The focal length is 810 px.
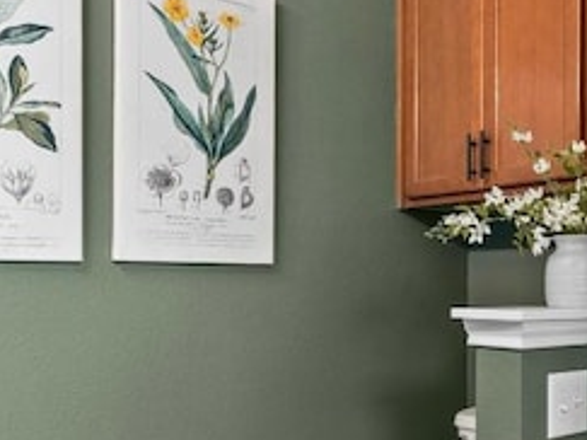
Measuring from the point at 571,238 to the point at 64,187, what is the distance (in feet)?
3.71

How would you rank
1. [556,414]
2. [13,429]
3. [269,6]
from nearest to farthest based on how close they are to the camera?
[556,414], [13,429], [269,6]

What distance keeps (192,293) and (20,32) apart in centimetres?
70

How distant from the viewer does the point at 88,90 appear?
204 cm

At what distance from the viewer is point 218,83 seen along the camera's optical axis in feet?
7.23

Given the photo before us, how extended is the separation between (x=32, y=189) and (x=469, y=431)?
4.23 ft

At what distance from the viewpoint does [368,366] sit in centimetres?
244

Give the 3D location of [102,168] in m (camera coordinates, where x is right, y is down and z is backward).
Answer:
(-0.43, -0.11, -2.04)

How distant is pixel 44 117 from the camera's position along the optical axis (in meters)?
1.95

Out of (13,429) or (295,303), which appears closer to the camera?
(13,429)

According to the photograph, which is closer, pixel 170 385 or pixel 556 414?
pixel 556 414

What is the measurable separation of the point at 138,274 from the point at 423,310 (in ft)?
3.09

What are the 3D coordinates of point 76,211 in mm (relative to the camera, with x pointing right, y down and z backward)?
(-477, -10, -1973)

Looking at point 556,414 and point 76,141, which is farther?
point 76,141

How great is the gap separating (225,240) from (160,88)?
1.32ft

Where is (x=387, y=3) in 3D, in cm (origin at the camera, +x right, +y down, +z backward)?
(30, -66, -258)

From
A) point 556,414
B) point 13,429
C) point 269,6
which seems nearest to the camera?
point 556,414

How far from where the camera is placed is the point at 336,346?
239 centimetres

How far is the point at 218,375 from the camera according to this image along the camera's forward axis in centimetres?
217

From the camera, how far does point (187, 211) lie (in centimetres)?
213

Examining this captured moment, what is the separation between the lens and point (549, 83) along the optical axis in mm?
2098

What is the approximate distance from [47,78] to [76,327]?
0.56 metres

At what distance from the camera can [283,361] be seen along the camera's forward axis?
7.50 feet
